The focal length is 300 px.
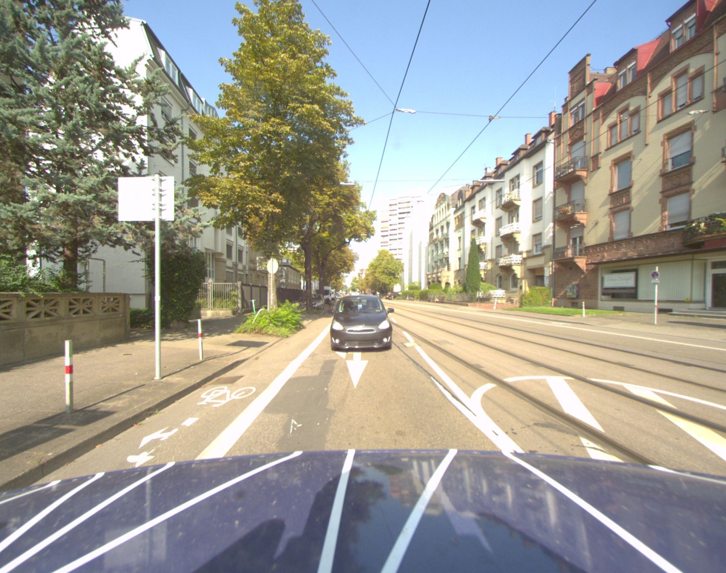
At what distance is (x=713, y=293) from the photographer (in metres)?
20.2

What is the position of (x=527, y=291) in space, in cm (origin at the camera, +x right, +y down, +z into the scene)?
(1481, 55, 2785)

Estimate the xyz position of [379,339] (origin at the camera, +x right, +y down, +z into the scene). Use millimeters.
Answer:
(382, 1333, 7420)

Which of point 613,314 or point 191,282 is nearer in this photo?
point 191,282

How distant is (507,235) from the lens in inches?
1363

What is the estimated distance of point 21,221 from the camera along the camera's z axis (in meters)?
5.09

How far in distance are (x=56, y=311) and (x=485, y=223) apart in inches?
1685

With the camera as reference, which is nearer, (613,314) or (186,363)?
(186,363)

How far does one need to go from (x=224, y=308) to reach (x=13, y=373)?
46.4 feet

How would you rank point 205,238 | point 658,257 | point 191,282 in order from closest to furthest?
point 191,282, point 658,257, point 205,238

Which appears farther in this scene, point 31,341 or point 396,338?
point 396,338

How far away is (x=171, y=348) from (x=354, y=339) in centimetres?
549

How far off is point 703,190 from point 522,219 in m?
16.1

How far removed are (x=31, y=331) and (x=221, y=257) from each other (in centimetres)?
2629

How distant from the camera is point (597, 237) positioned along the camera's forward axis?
23.9m

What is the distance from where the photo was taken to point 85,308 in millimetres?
7250

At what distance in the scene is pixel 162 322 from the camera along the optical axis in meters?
10.9

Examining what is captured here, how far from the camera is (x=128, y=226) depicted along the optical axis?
5.00m

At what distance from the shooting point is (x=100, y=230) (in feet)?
22.2

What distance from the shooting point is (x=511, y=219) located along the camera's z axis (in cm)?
3551

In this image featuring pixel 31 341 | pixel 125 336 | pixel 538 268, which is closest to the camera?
pixel 31 341

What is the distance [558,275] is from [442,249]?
1248 inches

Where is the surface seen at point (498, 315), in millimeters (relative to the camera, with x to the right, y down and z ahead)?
(9892, 2169, 22436)
